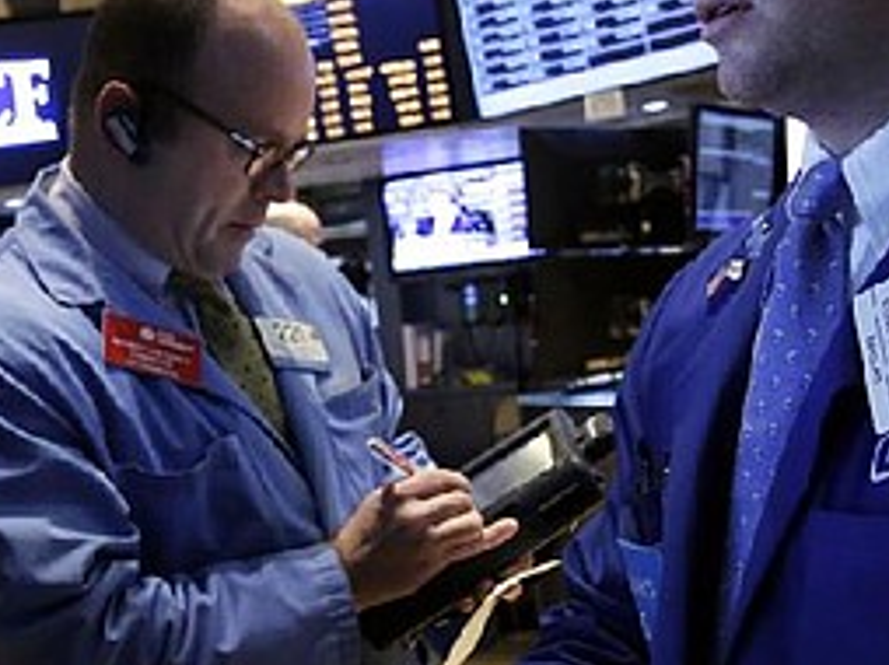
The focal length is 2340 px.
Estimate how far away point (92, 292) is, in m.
2.255
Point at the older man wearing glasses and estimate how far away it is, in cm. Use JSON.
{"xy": [169, 425], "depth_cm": 222.8}
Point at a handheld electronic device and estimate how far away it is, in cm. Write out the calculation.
Position in the image: (512, 491)
Endpoints: (379, 645), (607, 418)
Span in pixels = sqrt((607 - 379)**2 + (645 - 418)**2) = 322 px
Real span ~ 31.2 cm
Distance from the camera = focal length * real span / span in pixels = 2340 * 31.2 / 322 = 226.7 cm
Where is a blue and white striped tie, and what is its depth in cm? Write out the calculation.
Position in the image: (789, 348)
Endpoints: (726, 617), (834, 159)
Span in pixels = sqrt((834 - 726)**2 + (617 - 159)**2) = 471 px
Real span ~ 36.0 cm
Distance from the camera = focal length * real span / span in pixels = 2340 * 36.0 / 471 = 178.9 cm
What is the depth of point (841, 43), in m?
1.818
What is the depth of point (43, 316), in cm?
220.0
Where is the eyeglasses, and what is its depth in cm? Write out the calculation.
Position in the image: (243, 141)
Endpoints: (138, 85), (302, 166)
Span in pixels = sqrt((302 - 138)**2 + (166 - 85)**2) = 183 px
Real span ~ 18.4 cm
Distance from the camera = focal length * real span / span in pixels = 2340 * 18.4 / 183 = 235.3 cm
